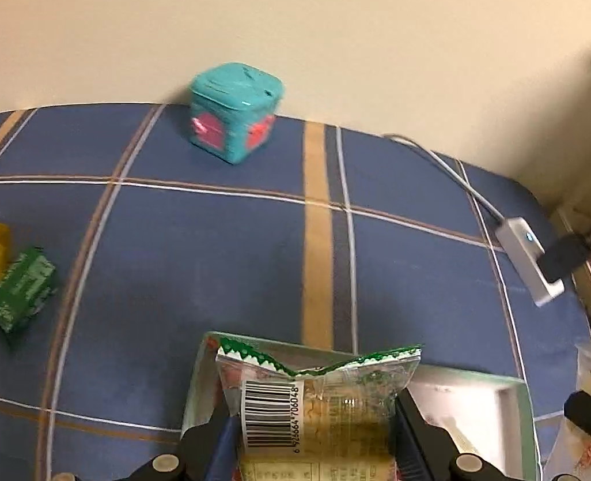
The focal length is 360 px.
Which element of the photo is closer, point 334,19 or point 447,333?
point 447,333

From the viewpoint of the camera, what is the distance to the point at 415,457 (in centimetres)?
7.2

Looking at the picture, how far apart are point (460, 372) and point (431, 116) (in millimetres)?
354

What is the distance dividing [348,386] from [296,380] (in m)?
0.015

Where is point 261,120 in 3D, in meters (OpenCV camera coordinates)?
(-0.036, -0.126, 0.354)

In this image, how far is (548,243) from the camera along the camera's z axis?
18.34 inches

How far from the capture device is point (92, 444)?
0.186 m

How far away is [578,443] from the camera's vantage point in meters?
0.119

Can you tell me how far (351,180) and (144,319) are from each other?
0.876 ft

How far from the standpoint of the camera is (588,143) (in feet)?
1.470

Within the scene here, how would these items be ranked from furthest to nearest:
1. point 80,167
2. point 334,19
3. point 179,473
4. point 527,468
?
point 334,19
point 80,167
point 527,468
point 179,473

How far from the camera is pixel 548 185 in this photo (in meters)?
0.532

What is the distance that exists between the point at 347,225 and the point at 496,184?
0.317 metres

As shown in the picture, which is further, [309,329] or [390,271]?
[390,271]

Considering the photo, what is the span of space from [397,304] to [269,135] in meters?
0.251

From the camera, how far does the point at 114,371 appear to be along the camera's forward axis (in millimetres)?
222

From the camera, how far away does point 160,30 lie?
352mm

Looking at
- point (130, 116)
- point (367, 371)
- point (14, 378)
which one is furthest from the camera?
point (130, 116)

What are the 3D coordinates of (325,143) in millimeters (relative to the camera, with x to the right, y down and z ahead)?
(36, -124, 438)

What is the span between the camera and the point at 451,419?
253mm

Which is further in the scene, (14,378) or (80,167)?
(80,167)

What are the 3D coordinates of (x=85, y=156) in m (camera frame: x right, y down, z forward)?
(-0.234, -0.105, 0.342)

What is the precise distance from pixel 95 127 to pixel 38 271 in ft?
0.739
